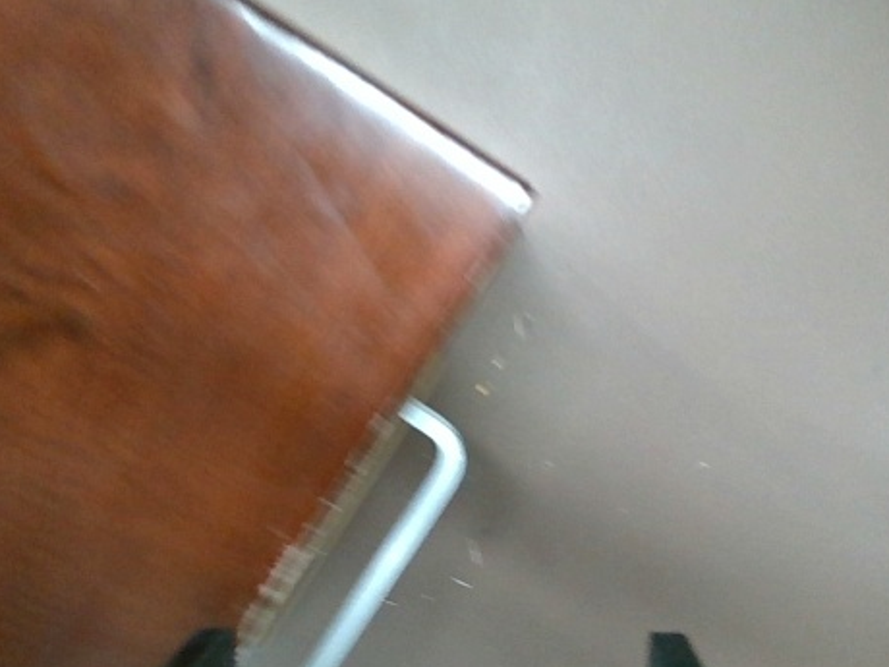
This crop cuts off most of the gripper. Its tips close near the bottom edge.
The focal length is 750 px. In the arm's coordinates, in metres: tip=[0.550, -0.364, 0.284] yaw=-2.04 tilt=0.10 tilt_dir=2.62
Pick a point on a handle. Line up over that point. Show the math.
Handle: pixel (385, 571)
Spot straight below the gripper: (474, 385)
Offset right in the picture ≈ -0.039 m
Offset up in the picture ≈ -0.061 m
Picture right, in the arm's axes = (cos(yaw), sin(yaw)) = (cos(-2.04), sin(-2.04)) = (-0.452, -0.892)
Picture up, in the arm's axes = (-sin(yaw), cos(yaw)) = (0.892, -0.452)
Move = offset right × picture right + offset up × picture up = -0.039 × (-0.452, -0.892) + (-0.061) × (0.892, -0.452) = (-0.037, 0.062) m
New position = tip + move = (0.550, -0.364) + (-0.037, 0.062) = (0.513, -0.302) m
Length of the move = √((-0.037)² + 0.062²) = 0.072 m
Lined up before the move (within 0.02 m)? 0.072 ≥ 0.02, so no
